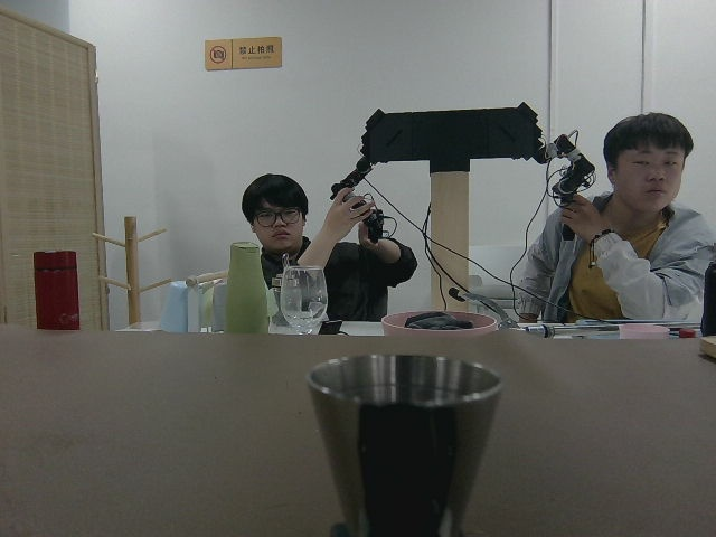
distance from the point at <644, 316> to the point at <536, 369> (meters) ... 0.96
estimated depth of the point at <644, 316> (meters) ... 1.34
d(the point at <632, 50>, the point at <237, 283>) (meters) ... 2.42
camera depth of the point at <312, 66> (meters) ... 2.60
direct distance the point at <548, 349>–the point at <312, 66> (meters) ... 2.30
